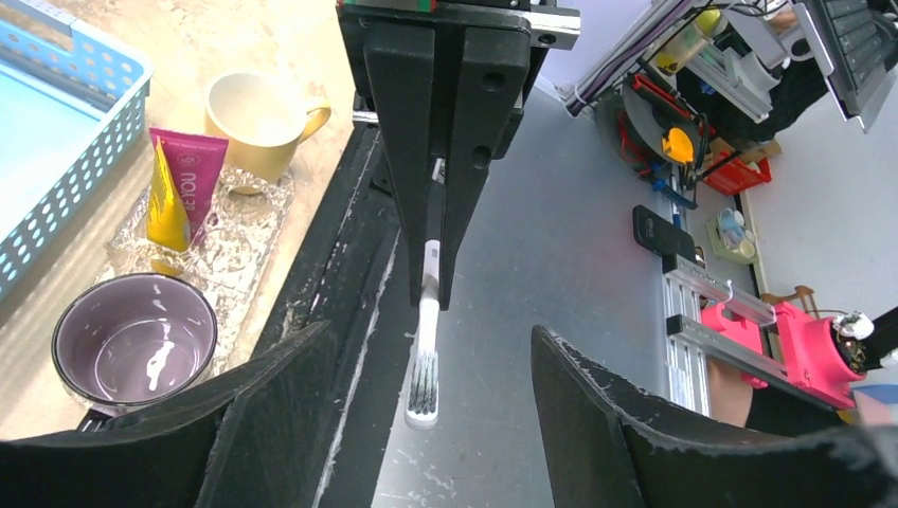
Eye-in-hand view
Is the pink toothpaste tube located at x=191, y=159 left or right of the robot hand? Left.
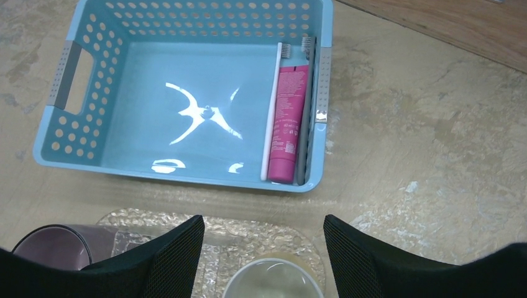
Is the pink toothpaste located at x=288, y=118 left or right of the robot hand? Right.
